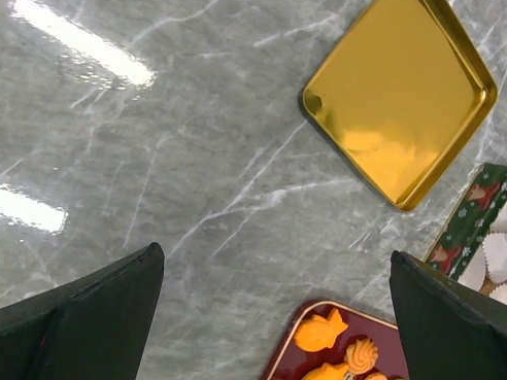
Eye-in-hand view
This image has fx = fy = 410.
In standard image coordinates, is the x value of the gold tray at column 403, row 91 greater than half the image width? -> yes
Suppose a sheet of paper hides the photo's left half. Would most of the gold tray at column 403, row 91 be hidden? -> no
